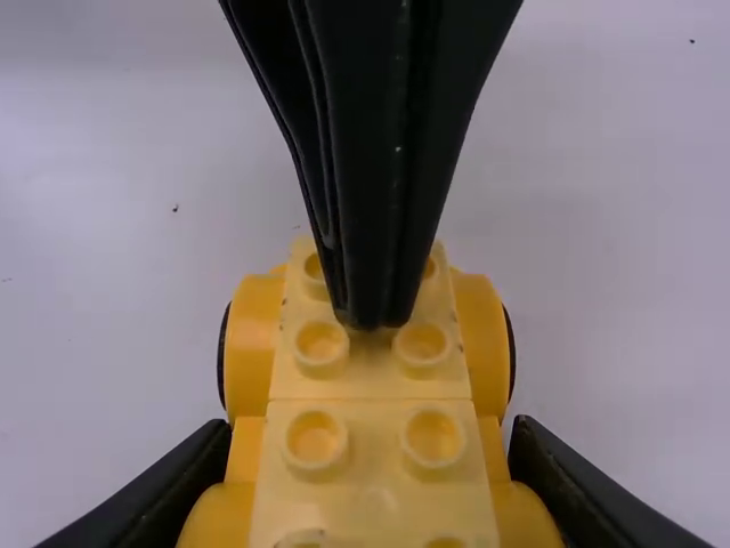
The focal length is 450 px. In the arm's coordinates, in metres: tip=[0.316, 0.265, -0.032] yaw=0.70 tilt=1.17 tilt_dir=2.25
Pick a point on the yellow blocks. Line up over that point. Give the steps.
Yellow blocks: pixel (370, 364)
Where the gripper would land: (369, 443)
Gap right in the image: about 0.000 m
Gap up in the image: about 0.000 m
Image right, in the arm's axes = (cos(yaw), sin(yaw)) = (cos(0.70), sin(0.70)) = (0.765, 0.644)
Image up, in the arm's axes = (-sin(yaw), cos(yaw)) = (-0.644, 0.765)
Move = gap right * image right + gap up * image up = 0.000 * (0.765, 0.644) + 0.000 * (-0.644, 0.765) = (0.000, 0.000) m
New position = tip + move = (0.316, 0.265) + (0.000, 0.000) = (0.316, 0.265) m
Distance to move = sqrt(0.000^2 + 0.000^2) = 0.000 m
Lined up already (within 0.02 m)? 0.000 < 0.02, so yes
